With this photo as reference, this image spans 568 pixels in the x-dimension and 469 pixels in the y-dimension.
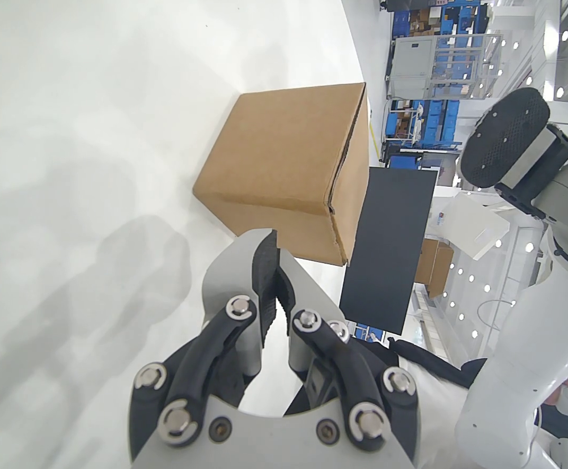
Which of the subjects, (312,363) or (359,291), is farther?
(359,291)

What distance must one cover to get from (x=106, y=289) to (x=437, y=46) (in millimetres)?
7316

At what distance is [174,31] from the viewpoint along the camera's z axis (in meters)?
0.12

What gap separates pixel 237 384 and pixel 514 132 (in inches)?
8.16

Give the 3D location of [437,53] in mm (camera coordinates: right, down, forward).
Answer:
(3177, -3754, 5347)

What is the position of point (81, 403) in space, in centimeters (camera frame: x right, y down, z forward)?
(-9.0, 7.5, 9.9)

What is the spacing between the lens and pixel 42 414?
84 millimetres

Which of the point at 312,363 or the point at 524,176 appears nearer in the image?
the point at 312,363

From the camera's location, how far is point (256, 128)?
15.1 cm

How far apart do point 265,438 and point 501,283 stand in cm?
808.6

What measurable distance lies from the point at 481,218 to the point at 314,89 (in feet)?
4.16

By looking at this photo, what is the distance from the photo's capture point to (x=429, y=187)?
1097mm

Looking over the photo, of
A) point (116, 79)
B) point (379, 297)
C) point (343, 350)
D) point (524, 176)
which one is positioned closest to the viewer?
point (343, 350)

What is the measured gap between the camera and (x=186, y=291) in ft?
0.51

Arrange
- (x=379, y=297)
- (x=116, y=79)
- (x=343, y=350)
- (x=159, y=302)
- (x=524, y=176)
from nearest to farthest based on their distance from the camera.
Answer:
(x=343, y=350), (x=116, y=79), (x=159, y=302), (x=524, y=176), (x=379, y=297)

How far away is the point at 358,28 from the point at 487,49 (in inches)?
183.64

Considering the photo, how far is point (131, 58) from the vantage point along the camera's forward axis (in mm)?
106

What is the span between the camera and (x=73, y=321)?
0.10 meters

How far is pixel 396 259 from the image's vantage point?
1138 millimetres

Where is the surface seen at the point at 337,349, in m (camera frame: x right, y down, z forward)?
(0.015, 0.033, 0.070)

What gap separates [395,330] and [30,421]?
1.29 meters

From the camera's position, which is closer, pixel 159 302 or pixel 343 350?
pixel 343 350

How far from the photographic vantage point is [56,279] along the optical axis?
88 mm
